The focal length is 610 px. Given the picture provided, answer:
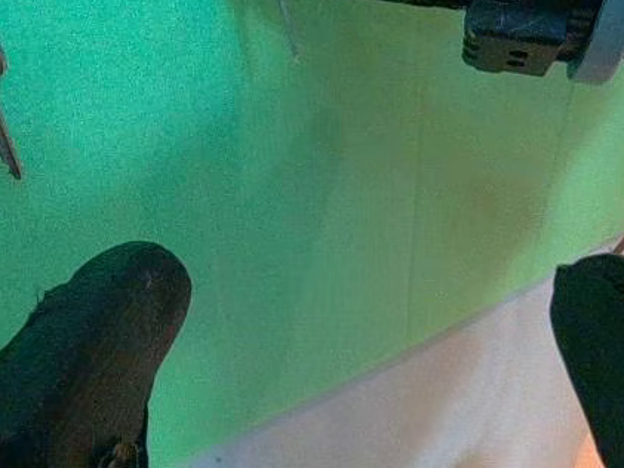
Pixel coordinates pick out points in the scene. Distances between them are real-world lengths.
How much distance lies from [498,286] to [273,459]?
0.190 meters

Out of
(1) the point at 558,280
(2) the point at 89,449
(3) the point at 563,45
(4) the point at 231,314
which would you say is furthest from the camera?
(4) the point at 231,314

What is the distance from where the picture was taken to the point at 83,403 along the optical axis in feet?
0.216

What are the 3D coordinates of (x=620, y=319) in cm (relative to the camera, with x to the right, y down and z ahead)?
(4.2, 1.1, 8.1)

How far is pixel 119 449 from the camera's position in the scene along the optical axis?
0.248ft

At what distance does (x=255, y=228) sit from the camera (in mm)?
274

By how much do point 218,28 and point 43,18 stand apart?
59 millimetres

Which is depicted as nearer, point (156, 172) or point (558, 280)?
point (558, 280)

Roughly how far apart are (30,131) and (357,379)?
0.833 ft

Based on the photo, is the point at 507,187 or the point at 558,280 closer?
the point at 558,280

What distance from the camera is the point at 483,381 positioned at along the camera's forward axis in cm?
48.2

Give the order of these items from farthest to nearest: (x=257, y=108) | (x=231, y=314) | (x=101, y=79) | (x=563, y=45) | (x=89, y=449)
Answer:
(x=231, y=314)
(x=257, y=108)
(x=101, y=79)
(x=563, y=45)
(x=89, y=449)

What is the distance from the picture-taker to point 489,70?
0.177 metres

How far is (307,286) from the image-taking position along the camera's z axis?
31.2 cm

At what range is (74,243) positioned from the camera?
9.04 inches

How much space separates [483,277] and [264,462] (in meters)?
0.184

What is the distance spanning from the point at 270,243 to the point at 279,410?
12.2 centimetres

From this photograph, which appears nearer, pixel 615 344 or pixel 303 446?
pixel 615 344

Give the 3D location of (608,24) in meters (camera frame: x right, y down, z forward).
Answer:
(0.073, -0.052, 0.149)

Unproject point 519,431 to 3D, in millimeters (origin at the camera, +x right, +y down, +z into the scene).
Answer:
(205, 195, 596)

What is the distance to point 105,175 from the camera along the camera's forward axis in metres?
0.223

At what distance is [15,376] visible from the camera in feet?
0.211

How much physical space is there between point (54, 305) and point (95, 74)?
0.479 feet
